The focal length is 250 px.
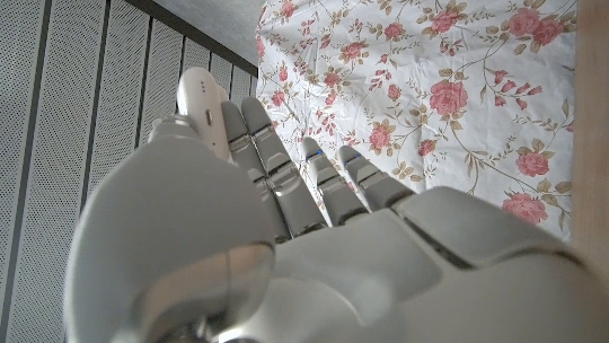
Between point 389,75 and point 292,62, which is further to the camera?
point 292,62

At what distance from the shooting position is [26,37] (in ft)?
2.761

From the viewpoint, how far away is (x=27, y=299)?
2.826ft

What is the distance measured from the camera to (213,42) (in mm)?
1610

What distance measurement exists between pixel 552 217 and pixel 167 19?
171.2cm

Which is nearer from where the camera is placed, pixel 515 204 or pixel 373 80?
pixel 515 204

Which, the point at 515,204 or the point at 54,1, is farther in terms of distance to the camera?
the point at 54,1

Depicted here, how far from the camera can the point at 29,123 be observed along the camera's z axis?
85.4cm

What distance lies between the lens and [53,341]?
3.071ft

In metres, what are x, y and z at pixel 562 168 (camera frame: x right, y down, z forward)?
(0.495, -0.006, 0.540)

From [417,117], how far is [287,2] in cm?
67.8

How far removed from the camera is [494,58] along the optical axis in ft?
2.028

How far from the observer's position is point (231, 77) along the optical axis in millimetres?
1756

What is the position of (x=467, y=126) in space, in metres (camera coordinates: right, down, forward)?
(0.379, -0.097, 0.632)

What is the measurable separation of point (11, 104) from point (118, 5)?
2.042ft

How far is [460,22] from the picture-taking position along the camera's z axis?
0.669 metres

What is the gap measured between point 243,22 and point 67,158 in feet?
3.522
